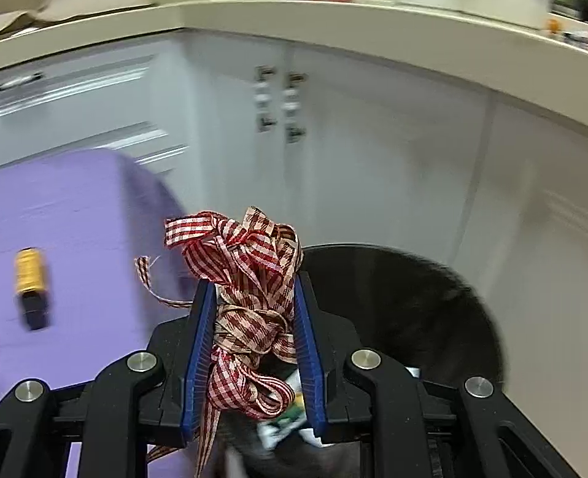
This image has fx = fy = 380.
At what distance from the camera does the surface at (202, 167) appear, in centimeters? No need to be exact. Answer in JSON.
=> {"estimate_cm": 101}
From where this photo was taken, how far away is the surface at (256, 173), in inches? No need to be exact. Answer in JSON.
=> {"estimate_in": 30}
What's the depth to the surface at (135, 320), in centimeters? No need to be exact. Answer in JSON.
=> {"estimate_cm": 23}
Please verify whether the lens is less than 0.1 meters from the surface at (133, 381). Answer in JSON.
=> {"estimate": true}
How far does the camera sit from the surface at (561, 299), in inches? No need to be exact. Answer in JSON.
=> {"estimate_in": 13}
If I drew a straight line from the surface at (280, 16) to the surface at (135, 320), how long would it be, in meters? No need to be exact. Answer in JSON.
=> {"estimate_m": 0.46}
